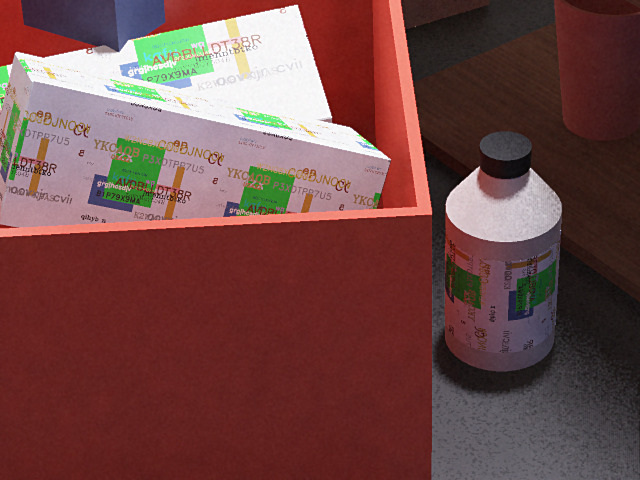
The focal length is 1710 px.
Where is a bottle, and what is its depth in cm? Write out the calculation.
Location: (502, 259)
Edge pixels: (445, 248), (559, 253)
Size in pixels = √((559 − 445)² + (253 − 248)²) = 114 px
Real size ≈ 6.7 cm
Depth = focal length × real size ÷ size in pixels = 1710 × 6.7 ÷ 114 = 100.5 cm
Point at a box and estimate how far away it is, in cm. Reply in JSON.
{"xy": [165, 153], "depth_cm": 86.8}
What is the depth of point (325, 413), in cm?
88.5
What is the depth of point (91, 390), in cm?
86.9
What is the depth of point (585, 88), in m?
1.20
